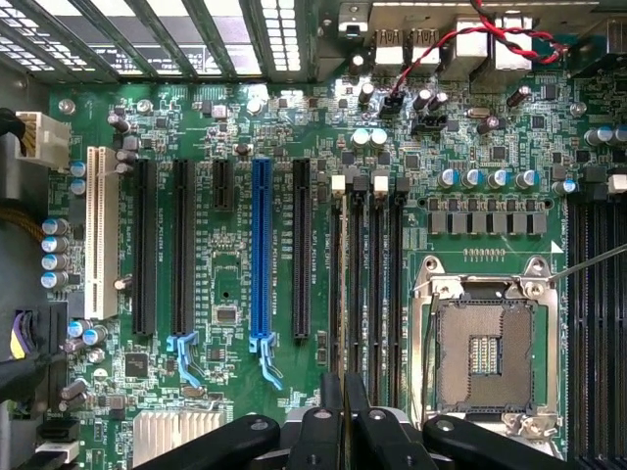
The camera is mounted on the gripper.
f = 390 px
[request] Where along the depth axis is the motherboard near x=225, y=285, counting from the camera?
[reply] 20.3 cm.
[request] How far into the scene is the surface at x=86, y=139, counting from the camera?
[reply] Depth: 20.4 cm.
[request] Please report the distance between the lens and the CPU socket near x=485, y=354.
[reply] The depth is 20.0 cm.
[request] How far do you reckon the motherboard near x=225, y=285 is from the CPU socket near x=485, y=354?
[reply] About 14.1 cm, straight-line.
[request] distance from camera to the surface at x=241, y=57?
[reply] About 18.3 cm.
[request] From where this photo was taken, how far away is the surface at x=602, y=103?
[reply] 20.3 cm from the camera.
[request] Quick one: depth of the surface at x=551, y=372?
[reply] It's about 20.0 cm away.
